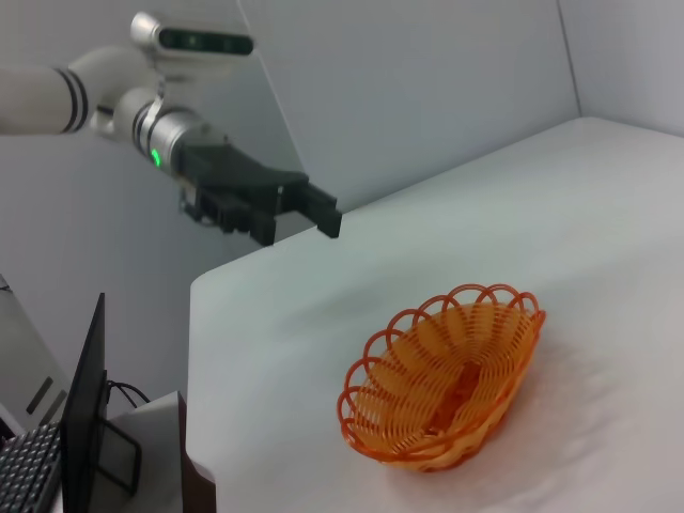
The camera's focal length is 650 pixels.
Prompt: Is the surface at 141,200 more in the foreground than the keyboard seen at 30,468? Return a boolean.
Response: false

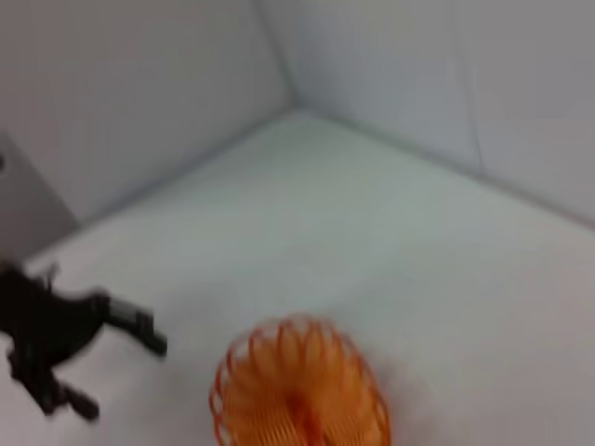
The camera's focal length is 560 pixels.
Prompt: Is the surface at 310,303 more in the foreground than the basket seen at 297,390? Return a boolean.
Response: false

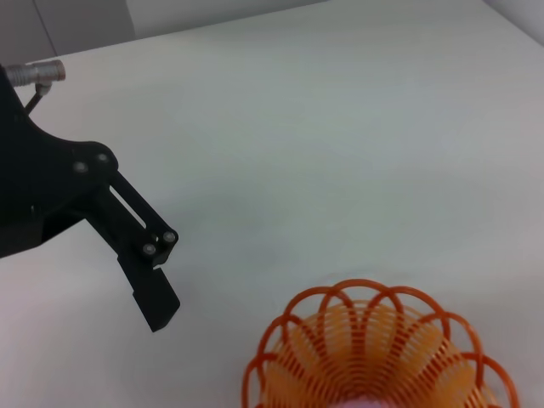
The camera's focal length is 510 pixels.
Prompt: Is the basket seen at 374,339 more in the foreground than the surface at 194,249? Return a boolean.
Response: true

